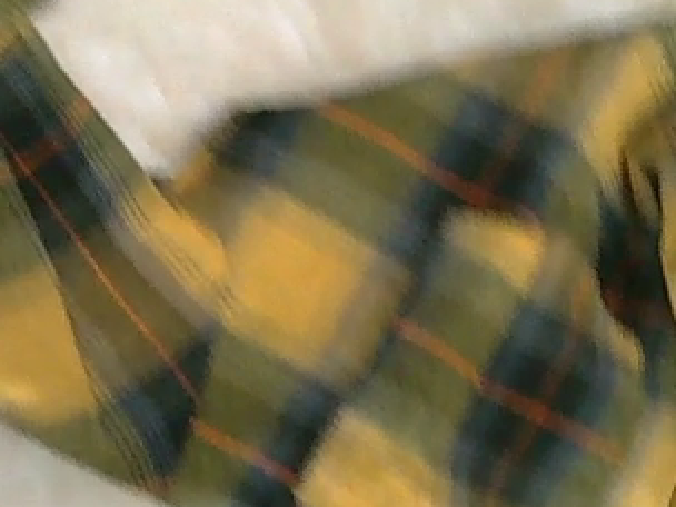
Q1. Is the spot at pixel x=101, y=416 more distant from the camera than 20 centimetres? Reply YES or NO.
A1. YES

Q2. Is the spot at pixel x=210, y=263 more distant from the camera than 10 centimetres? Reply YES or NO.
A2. YES

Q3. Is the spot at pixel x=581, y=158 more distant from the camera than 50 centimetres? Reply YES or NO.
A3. NO

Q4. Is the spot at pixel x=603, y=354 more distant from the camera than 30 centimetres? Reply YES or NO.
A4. YES

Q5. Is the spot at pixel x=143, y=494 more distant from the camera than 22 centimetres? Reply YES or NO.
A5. YES

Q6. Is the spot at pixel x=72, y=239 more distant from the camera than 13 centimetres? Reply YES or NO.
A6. YES

